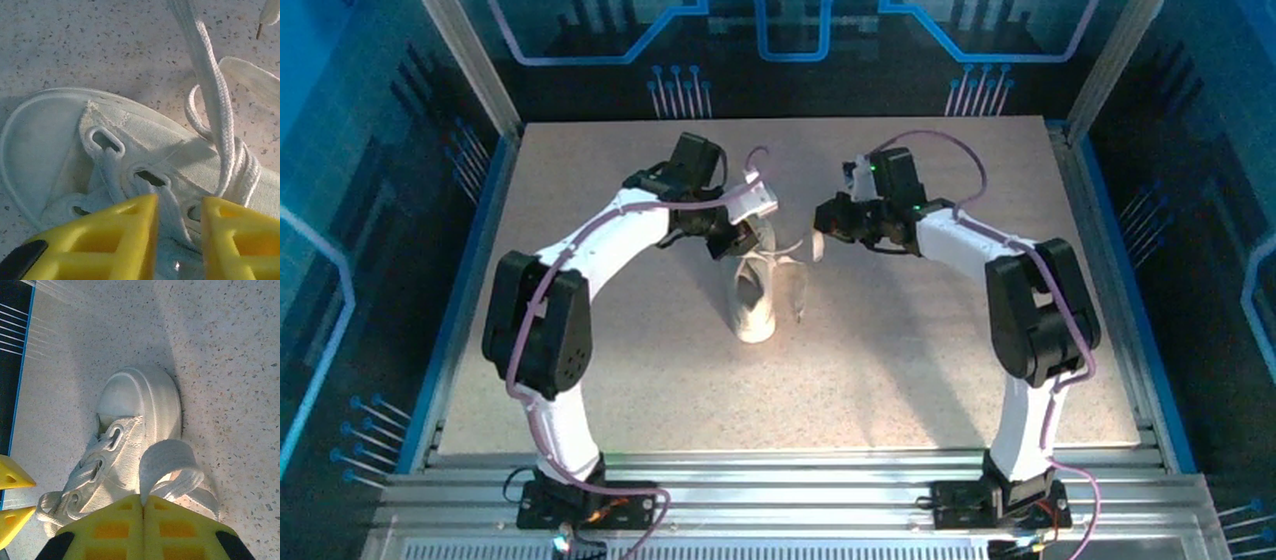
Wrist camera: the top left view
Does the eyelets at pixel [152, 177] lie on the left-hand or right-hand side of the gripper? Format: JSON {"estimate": "left"}
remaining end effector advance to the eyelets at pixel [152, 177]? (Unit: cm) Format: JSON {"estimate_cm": 5.0}
